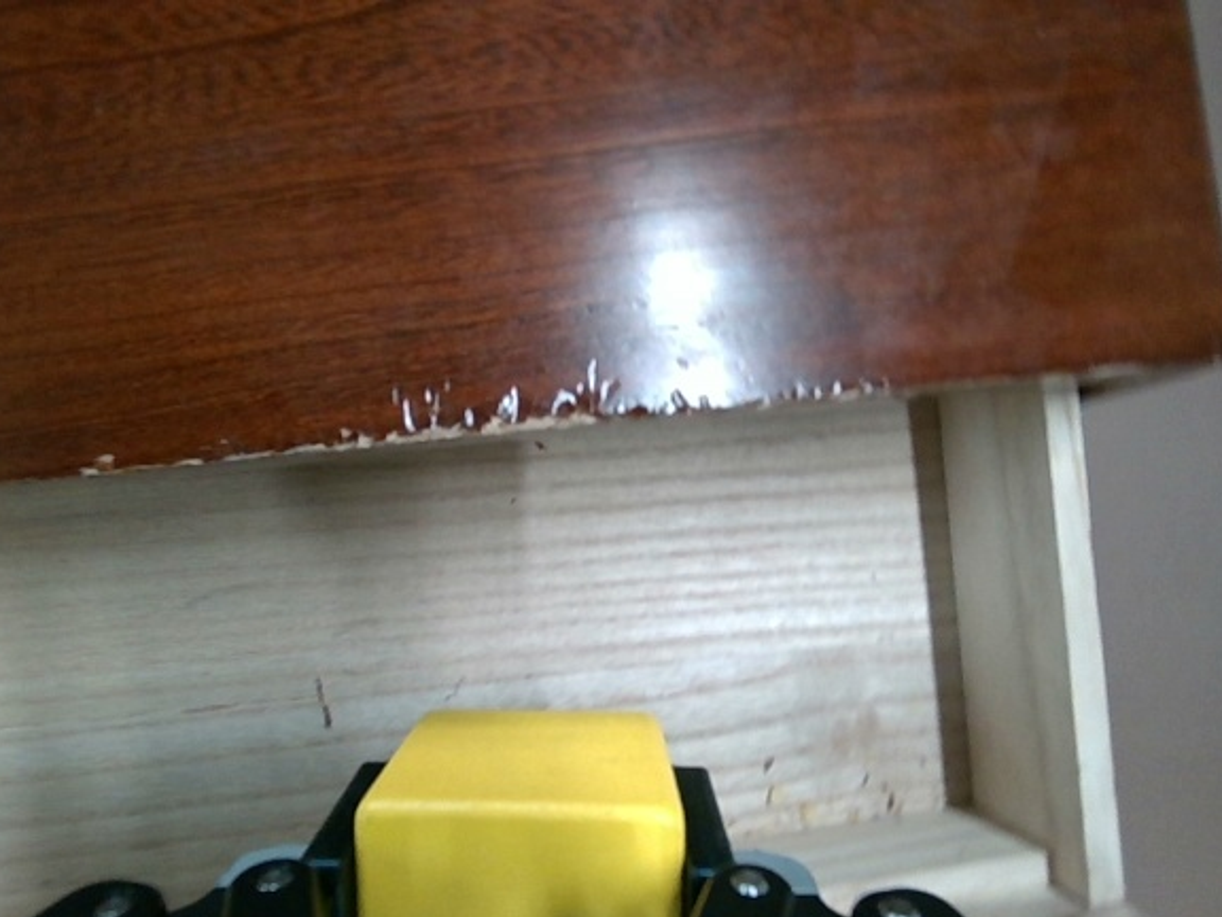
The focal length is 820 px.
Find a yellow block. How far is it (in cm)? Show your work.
Position in the image: (525, 833)
Endpoints: (359, 864), (682, 864)
Apparent span = 682 - 359 = 323 px
Physical span ≈ 4.8 cm
Distance from the camera = focal length · physical span / apparent span = 820 · 4.8 / 323 = 12.2 cm
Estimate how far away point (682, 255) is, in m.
0.162
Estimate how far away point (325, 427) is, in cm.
15.3
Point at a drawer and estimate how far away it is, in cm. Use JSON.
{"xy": [839, 593], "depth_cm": 25.1}
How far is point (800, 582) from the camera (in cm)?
25.0
